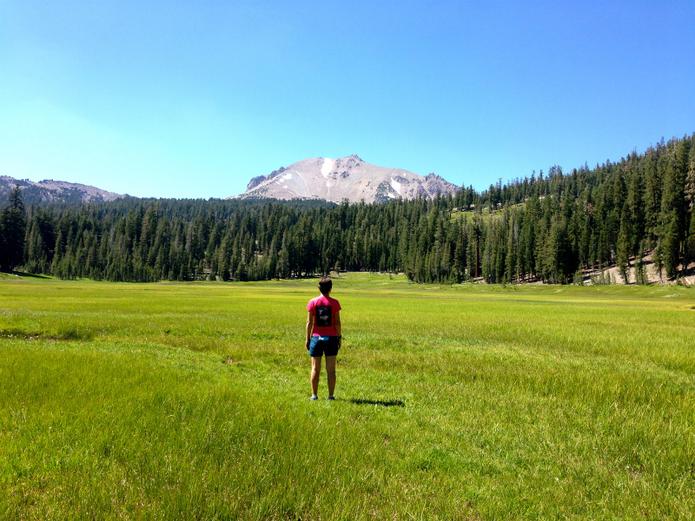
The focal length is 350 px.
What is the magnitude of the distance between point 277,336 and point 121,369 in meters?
10.5

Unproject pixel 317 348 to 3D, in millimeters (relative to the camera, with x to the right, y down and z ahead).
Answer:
(-806, 2372, 9430)

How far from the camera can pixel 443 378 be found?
11969mm

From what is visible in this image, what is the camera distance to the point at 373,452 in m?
6.05

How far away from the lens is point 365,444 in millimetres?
6383

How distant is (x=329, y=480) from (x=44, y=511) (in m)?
3.34

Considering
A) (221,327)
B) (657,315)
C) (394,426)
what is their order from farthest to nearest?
(657,315)
(221,327)
(394,426)

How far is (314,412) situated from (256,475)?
300 centimetres

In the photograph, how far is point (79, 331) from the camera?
19.3m

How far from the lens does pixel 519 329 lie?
78.0 feet

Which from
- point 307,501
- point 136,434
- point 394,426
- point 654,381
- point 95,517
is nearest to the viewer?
point 95,517

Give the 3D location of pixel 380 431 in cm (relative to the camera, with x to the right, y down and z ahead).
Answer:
(66, 348, 711)

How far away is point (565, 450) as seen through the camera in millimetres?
6754

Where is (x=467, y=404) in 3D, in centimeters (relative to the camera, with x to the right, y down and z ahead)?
(315, 376, 916)

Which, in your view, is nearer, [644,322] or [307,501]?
[307,501]

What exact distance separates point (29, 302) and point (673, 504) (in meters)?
50.0

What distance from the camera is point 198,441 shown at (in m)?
5.77

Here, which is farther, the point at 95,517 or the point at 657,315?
the point at 657,315

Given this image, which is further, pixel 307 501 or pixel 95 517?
pixel 307 501

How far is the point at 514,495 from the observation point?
522 centimetres

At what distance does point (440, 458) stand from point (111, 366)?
9.64m

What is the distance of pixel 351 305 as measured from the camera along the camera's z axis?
44.5 meters

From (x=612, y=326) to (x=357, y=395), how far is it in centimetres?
2385
